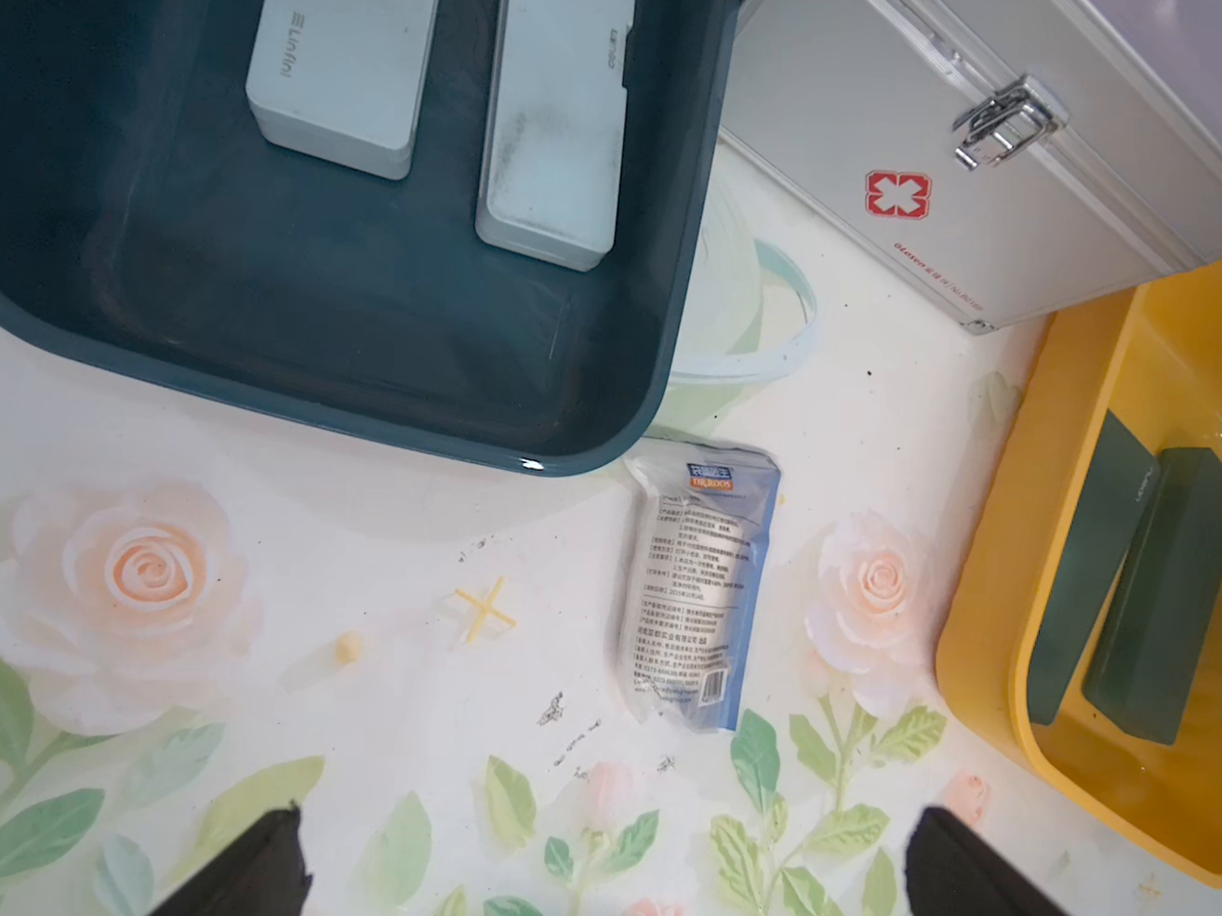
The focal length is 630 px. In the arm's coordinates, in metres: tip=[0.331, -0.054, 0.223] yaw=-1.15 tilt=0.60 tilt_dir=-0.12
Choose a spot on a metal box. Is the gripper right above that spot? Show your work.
Metal box: pixel (1044, 122)
Going straight down, the gripper lands at: (464, 625)
Error right in the picture ≈ 0.232 m
Error up in the picture ≈ 0.206 m
Picture right, in the arm's axes = (cos(yaw), sin(yaw)) = (cos(-1.15), sin(-1.15)) = (0.408, -0.913)
Picture up, in the arm's axes = (-sin(yaw), cos(yaw)) = (0.913, 0.408)
Move = error right × picture right + error up × picture up = 0.232 × (0.408, -0.913) + 0.206 × (0.913, 0.408) = (0.283, -0.128) m
New position = tip + move = (0.331, -0.054) + (0.283, -0.128) = (0.614, -0.182) m
Distance to move = √(0.283² + (-0.128)²) = 0.311 m
Lined up (within 0.02 m)? 0.311 ≥ 0.02, so no
